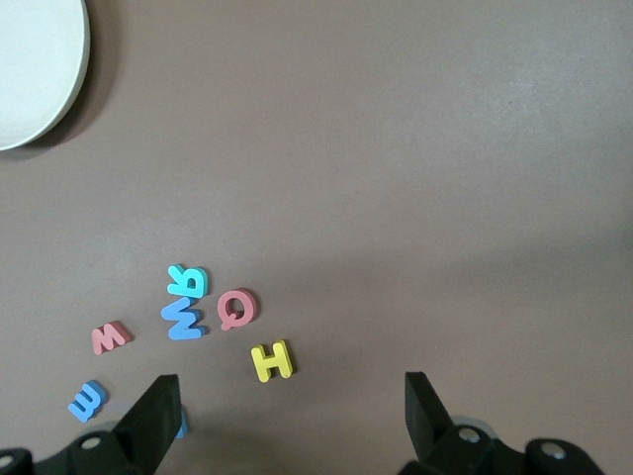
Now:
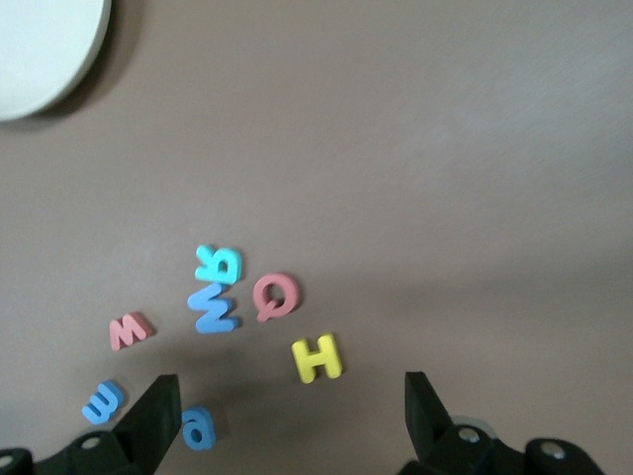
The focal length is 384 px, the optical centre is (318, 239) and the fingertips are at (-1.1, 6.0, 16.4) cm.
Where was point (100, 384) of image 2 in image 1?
[84, 384]
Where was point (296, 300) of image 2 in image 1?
[254, 312]
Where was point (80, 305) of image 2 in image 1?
[65, 315]
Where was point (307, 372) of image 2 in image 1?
[263, 373]
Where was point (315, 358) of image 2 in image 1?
[270, 361]
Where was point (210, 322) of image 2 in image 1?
[180, 330]
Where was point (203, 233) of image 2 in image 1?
[174, 254]
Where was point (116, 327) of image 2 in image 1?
[98, 334]
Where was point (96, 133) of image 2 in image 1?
[77, 163]
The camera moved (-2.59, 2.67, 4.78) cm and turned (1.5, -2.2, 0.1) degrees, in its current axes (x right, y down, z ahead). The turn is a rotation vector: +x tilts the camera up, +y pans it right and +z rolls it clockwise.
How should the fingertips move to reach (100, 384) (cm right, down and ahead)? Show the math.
In image 1: (84, 384)
Lens distortion: small
With the camera's turn undone = (84, 384) rotated by (-1.5, 2.2, -0.1) degrees = (102, 393)
Shift in y = 393 − 384 = 9 px, too small to triangulate
Depth ≈ 32.2 cm
Right of the camera ≈ -18.5 cm
Down from the camera ≈ 12.3 cm
Offset = (right, down, depth) − fingertips = (-18.5, 12.3, 32.2) − (-1.1, 6.0, 16.4) = (-17.4, 6.3, 15.8) cm
Between the fingers? no
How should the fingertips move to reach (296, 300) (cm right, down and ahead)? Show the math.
In image 1: (254, 312)
Lens distortion: small
With the camera's turn undone = (254, 312) rotated by (-1.5, 2.2, -0.1) degrees = (269, 322)
Shift in x = 269 − 296 = -27 px
Pixels from centre = 269 − 318 = -49 px
Depth = (focal length × move right − pixels from centre × move ahead) / shift = (384 × (-2.59) − (-49) × 4.78) / (-27) = (-994.56 − (-234.22)) / (-27) = -760.34 / (-27) = 28.2 cm
Right of the camera = (x − centre x) × depth / focal length = (296 − 318) × 28.2 / 384 = -1.6 cm
Down from the camera = (y − centre y) × depth / focal length = (300 − 239) × 28.2 / 384 = 4.5 cm
Offset = (right, down, depth) − fingertips = (-1.6, 4.5, 28.2) − (-1.1, 6.0, 16.4) = (-0.5, -1.5, 11.8) cm
Between the fingers? no
